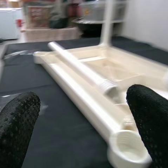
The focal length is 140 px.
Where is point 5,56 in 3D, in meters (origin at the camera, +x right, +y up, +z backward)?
(-0.348, 0.120, -0.609)

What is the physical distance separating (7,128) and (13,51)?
70.7 centimetres

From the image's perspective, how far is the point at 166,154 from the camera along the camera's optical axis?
0.07 meters

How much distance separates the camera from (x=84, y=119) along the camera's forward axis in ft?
1.00

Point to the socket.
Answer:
(127, 149)

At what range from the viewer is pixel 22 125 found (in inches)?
2.75

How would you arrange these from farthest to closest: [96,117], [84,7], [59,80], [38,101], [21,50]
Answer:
[84,7], [21,50], [59,80], [96,117], [38,101]

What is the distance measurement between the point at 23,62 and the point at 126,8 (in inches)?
33.89

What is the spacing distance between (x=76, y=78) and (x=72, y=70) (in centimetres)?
6.6

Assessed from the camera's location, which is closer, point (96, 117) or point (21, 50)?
point (96, 117)

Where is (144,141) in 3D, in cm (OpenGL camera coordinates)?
(3.5, -3.4, -8.5)

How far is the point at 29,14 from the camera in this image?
1.20 m

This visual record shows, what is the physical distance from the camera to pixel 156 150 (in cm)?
7.3

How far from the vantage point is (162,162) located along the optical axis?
6.9 cm

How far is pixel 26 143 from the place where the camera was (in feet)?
0.25

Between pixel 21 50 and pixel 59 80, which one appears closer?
pixel 59 80

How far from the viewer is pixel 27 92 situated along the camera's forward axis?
0.09m

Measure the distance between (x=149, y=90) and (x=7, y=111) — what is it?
0.08 meters
